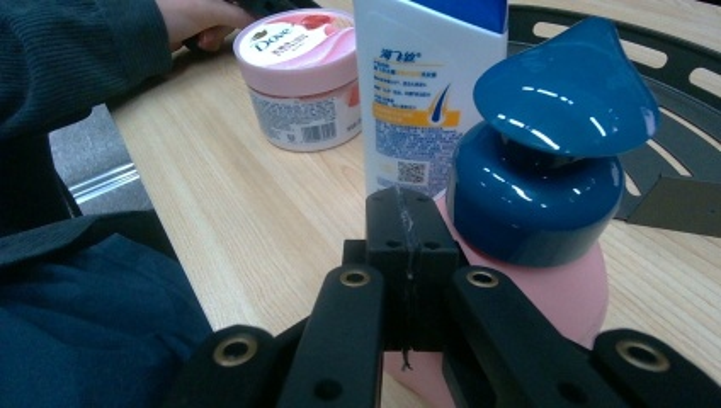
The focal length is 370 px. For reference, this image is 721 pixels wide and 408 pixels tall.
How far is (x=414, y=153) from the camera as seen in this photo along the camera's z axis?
158 mm

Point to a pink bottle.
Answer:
(551,288)

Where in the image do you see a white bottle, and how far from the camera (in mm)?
[425,94], 137 mm

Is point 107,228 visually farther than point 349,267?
Yes

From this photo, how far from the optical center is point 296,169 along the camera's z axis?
0.903 ft

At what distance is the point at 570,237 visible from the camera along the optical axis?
100 millimetres

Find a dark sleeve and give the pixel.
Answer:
(77, 77)

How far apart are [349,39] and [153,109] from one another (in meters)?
0.203

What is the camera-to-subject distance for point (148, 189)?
0.887 ft

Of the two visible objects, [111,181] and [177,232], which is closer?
[177,232]

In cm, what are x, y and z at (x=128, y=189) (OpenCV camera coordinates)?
(-77.4, -5.1, 123.0)

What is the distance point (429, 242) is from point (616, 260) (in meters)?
0.185

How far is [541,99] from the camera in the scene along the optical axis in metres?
0.082

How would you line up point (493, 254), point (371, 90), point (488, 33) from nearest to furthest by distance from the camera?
point (493, 254)
point (488, 33)
point (371, 90)

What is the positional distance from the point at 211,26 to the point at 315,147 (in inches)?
7.53

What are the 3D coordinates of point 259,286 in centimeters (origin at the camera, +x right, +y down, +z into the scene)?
(-5.8, 4.7, 21.3)

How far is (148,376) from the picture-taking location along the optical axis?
0.206m

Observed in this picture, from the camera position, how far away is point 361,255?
91mm

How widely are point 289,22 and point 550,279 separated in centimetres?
25.8

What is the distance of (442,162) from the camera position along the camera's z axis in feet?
0.528
